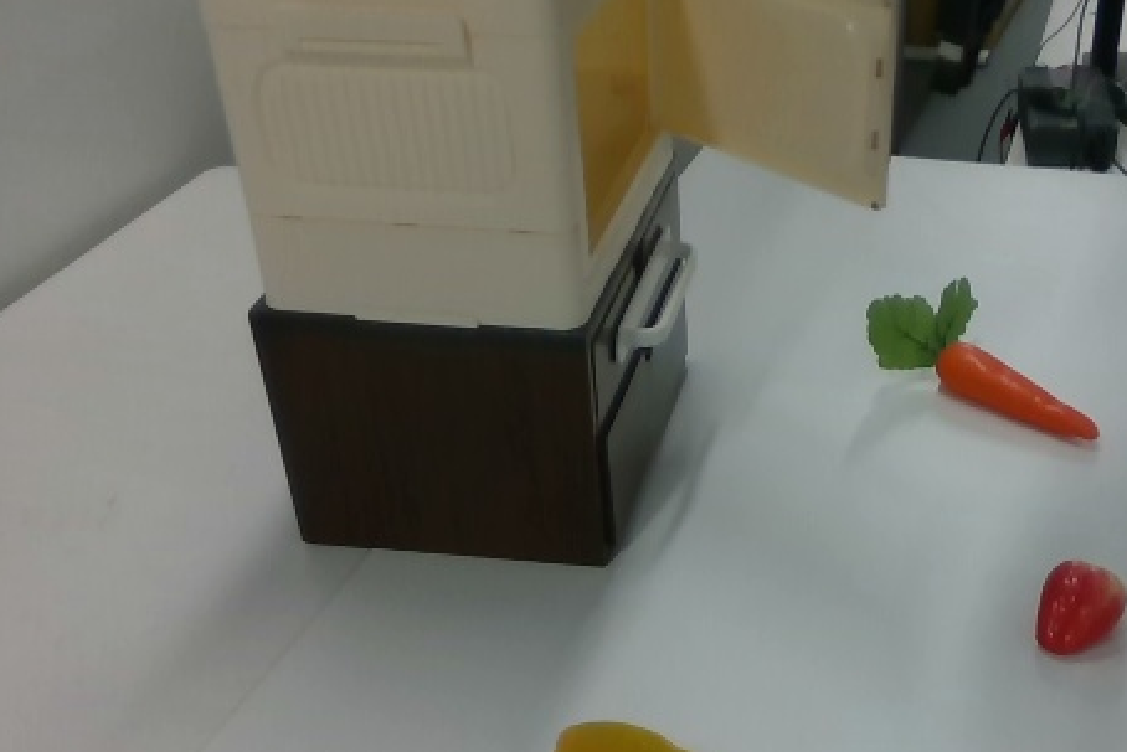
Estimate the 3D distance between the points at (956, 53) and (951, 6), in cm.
4.6
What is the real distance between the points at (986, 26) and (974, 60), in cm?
2.6
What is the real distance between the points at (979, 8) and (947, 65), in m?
0.045
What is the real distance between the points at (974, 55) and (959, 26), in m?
0.064
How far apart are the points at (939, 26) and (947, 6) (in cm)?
1.8
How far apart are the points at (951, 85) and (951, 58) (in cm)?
1.9
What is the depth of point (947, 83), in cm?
108.5
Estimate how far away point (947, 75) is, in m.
1.084
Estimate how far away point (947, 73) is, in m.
1.083
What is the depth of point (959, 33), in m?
1.047
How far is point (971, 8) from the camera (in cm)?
102.5
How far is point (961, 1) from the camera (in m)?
1.024
